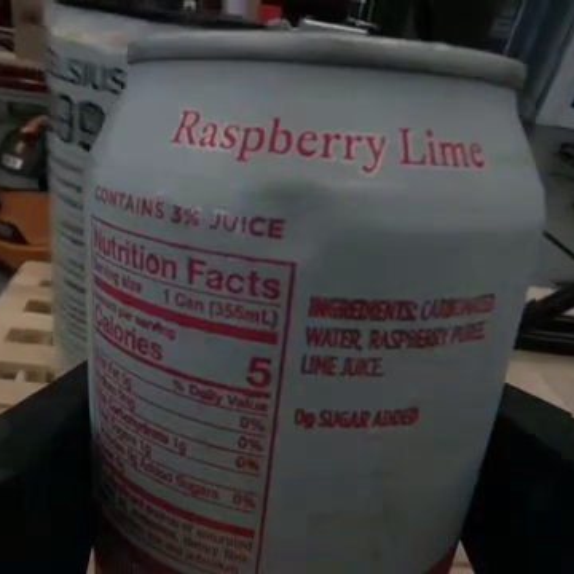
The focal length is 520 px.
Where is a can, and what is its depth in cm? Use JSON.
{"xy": [316, 204], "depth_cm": 5.2}
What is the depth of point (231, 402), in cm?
6.0
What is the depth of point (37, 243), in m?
2.027
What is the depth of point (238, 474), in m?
0.063
